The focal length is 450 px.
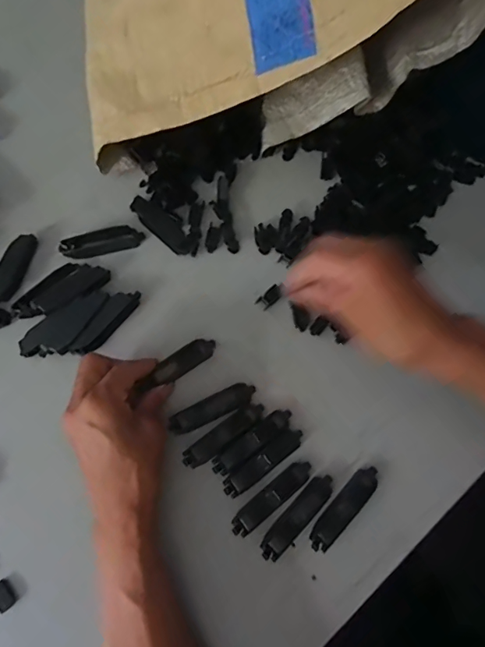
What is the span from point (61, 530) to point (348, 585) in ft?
0.759

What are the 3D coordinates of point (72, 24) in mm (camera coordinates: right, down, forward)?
(-197, -347, 522)

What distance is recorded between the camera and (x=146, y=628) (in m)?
0.288

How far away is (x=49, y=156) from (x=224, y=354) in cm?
27.8

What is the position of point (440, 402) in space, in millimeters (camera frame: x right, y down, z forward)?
(161, 64, 367)

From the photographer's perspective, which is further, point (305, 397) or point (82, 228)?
point (82, 228)

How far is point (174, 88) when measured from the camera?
1.287ft

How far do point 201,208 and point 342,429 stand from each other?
9.68 inches

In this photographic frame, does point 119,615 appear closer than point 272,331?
Yes

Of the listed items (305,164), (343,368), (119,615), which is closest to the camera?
(119,615)

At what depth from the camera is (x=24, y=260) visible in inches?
16.47

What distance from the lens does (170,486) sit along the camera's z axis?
0.351 m

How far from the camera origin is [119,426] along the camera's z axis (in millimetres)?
313

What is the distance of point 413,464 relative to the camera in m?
0.364

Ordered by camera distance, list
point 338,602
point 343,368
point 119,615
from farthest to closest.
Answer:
1. point 343,368
2. point 338,602
3. point 119,615

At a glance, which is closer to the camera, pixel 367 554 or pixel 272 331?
pixel 367 554

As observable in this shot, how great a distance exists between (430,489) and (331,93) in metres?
0.361

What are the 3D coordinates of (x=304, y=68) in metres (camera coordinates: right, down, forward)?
(0.048, -0.198, 0.349)

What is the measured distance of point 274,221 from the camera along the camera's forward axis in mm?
433

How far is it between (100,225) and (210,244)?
0.107m

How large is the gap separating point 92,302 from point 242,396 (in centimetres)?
15.8

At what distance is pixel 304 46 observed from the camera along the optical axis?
13.67 inches

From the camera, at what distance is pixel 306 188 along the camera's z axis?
1.476 ft
